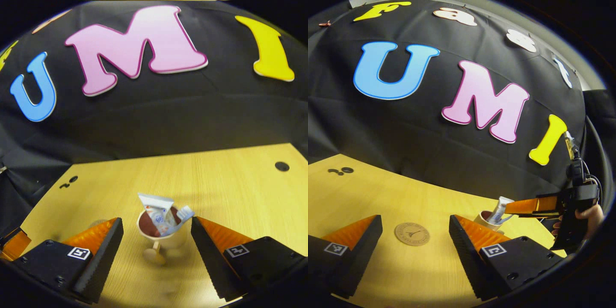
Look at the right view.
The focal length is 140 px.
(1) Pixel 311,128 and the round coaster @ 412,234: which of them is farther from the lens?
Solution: pixel 311,128
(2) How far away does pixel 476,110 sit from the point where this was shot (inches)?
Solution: about 20.7 inches
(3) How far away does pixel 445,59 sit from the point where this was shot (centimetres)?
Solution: about 42.9 centimetres
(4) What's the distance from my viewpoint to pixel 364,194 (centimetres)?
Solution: about 30.2 centimetres
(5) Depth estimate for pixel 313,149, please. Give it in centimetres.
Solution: about 33.1 centimetres
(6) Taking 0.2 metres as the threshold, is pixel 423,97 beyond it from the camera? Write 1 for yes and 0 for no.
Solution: 1
